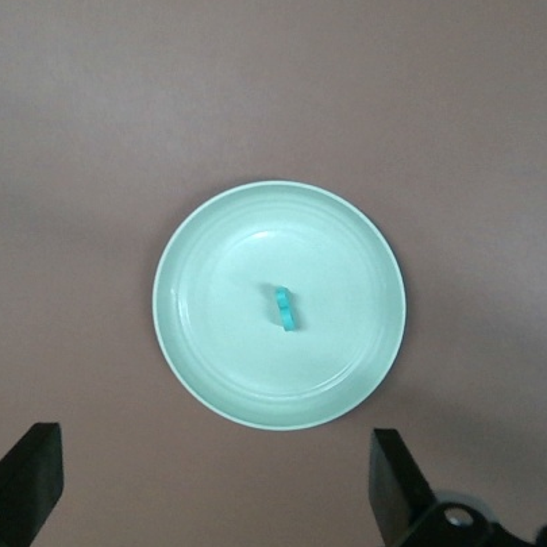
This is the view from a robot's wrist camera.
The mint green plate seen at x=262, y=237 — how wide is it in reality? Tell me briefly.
Around 200 mm, I'd say.
